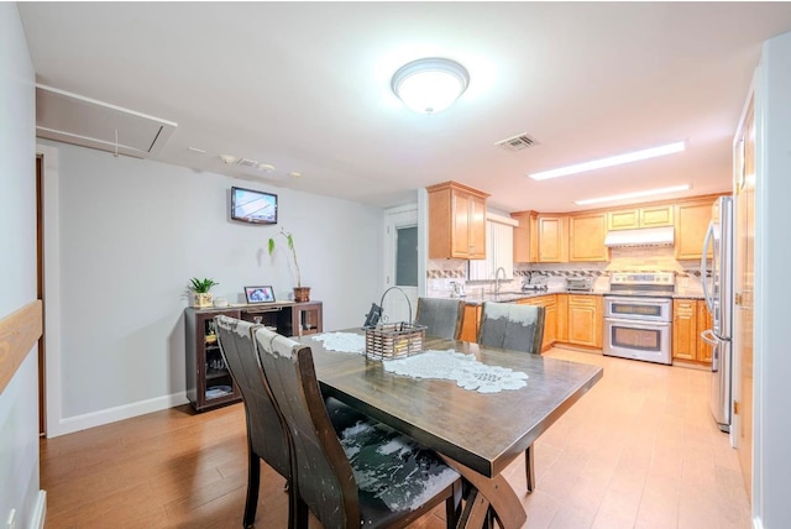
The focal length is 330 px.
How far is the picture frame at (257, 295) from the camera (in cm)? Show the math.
Opposite edges: (244, 295), (274, 293)
Real span ≈ 30.4 cm
Span in the image = √((274 − 244)² + (295 − 293)²) = 30 px
Depth = focal length × real span ÷ span in the image = 330 × 30.4 ÷ 30 = 334.4 cm
